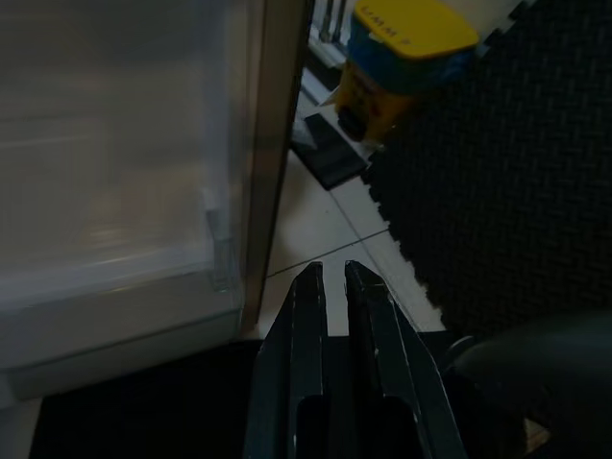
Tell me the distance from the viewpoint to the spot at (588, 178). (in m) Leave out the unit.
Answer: 0.596
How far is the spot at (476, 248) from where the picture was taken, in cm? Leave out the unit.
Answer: 72.7
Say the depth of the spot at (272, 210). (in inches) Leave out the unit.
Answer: 14.7
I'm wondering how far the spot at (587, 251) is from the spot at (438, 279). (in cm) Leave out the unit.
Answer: 26.9
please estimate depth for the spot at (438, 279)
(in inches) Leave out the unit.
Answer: 31.1
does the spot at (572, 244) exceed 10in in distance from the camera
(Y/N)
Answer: Y.
